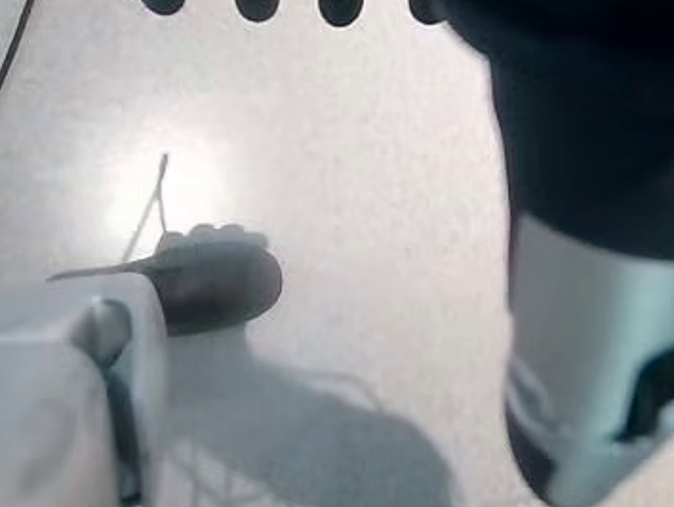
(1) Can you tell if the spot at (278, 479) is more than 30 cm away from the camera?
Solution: yes
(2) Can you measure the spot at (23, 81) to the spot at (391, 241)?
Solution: 35.8 cm
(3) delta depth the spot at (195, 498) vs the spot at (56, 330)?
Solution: 26.8 cm
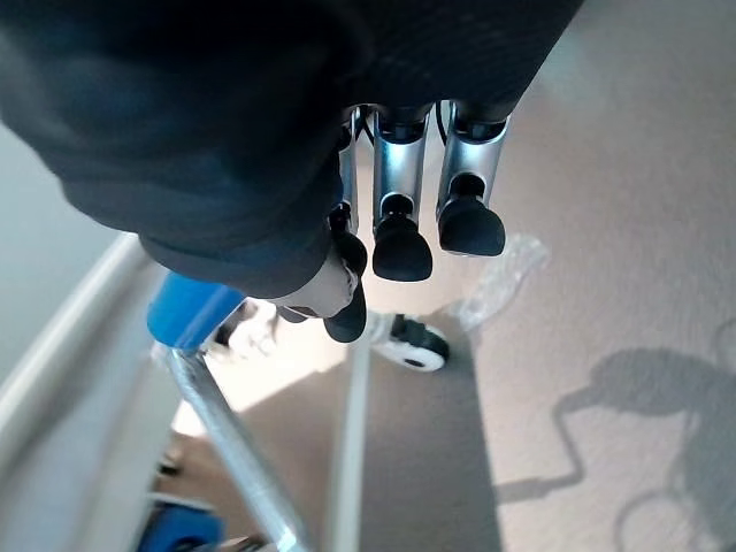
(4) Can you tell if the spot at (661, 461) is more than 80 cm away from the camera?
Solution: no
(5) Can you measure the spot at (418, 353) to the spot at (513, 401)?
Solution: 14.5 cm
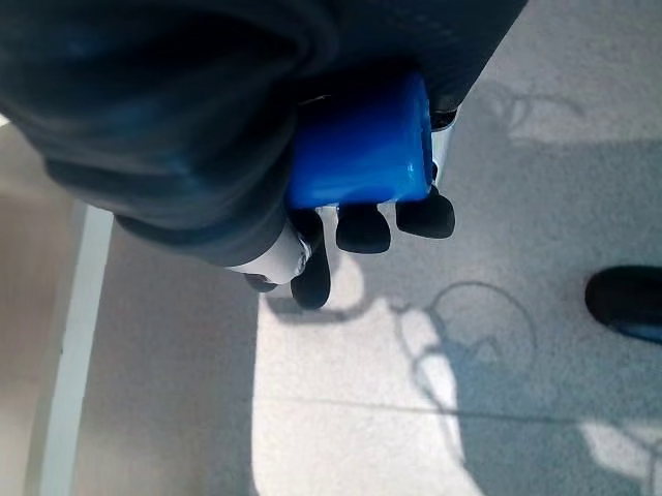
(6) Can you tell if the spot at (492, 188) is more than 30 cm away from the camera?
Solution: yes
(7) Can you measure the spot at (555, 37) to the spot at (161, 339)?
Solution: 75.4 cm
